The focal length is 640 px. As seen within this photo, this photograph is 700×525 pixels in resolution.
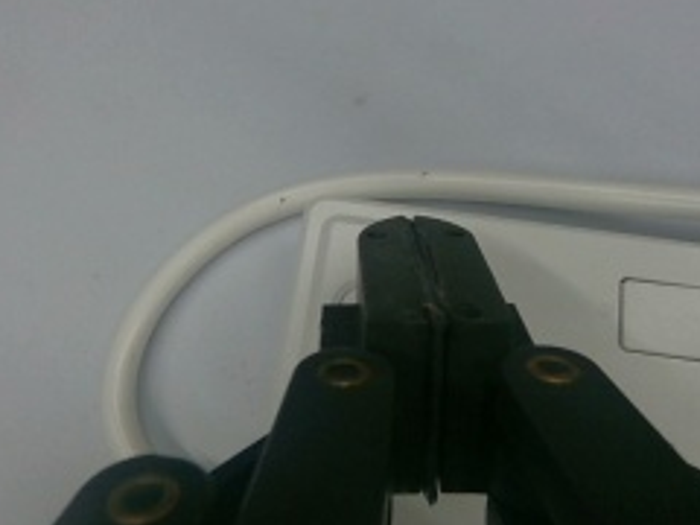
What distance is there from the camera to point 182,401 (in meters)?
0.141

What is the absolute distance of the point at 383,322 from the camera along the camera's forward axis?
3.00 inches

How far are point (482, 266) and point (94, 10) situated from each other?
0.144m

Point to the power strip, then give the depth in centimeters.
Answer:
(672, 322), 11.8 centimeters

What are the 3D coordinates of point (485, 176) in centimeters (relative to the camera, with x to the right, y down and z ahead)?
(3.1, -2.0, 14.3)

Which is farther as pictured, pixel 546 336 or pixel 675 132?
pixel 675 132

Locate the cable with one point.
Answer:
(176, 284)

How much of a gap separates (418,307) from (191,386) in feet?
0.261

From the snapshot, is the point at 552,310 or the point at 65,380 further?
the point at 65,380

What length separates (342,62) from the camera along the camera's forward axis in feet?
0.542

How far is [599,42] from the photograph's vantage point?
0.164 meters

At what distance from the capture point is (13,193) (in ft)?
0.528

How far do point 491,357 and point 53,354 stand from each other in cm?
11.3

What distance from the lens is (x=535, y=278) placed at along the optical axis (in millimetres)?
121

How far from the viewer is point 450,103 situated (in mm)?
161

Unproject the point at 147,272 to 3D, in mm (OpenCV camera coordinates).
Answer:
(-49, 2, 153)

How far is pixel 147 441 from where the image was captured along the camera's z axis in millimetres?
137

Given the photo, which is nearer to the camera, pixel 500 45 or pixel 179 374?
pixel 179 374

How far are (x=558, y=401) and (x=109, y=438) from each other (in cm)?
11.1
